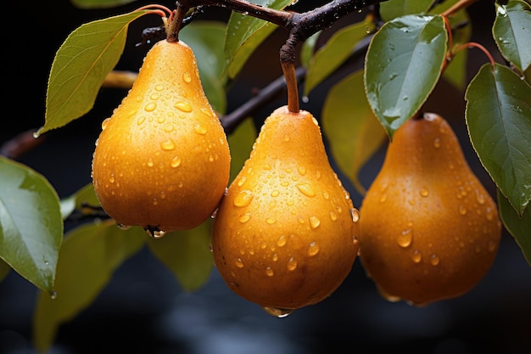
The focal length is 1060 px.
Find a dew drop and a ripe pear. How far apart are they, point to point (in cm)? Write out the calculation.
Dew drop: at (277, 311), depth ≈ 45.9 cm
Ripe pear: at (285, 220), depth ≈ 42.7 cm
Difference across the image ≈ 4.1 cm
Depth difference = 45.9 - 42.7 = 3.2 cm
Total distance = √(difference across the image² + depth difference²) = √(4.1² + 3.2²) = 5.2 cm
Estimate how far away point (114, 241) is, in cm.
64.7
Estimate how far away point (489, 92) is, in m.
0.440
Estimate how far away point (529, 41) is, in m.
0.424
